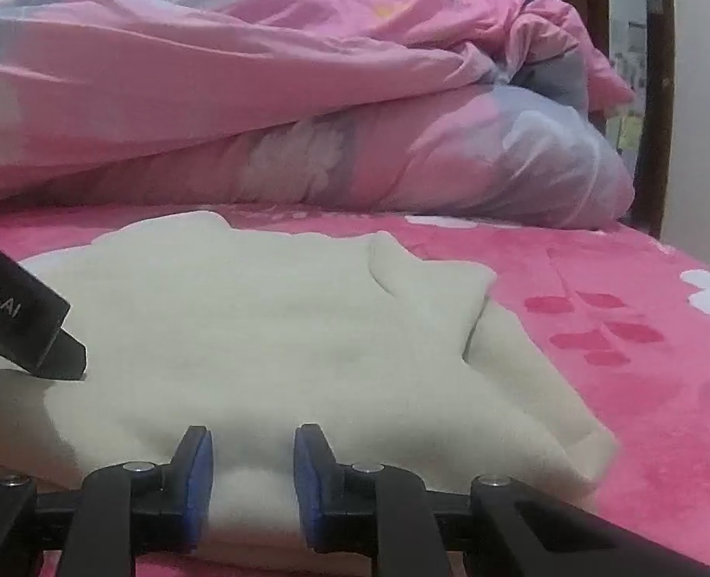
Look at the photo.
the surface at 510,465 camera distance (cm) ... 13.7
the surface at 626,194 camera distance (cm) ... 88.9
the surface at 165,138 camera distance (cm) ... 63.8
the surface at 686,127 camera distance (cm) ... 173.3
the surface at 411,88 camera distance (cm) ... 72.6
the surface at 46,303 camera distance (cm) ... 13.1
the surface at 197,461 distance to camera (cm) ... 10.5
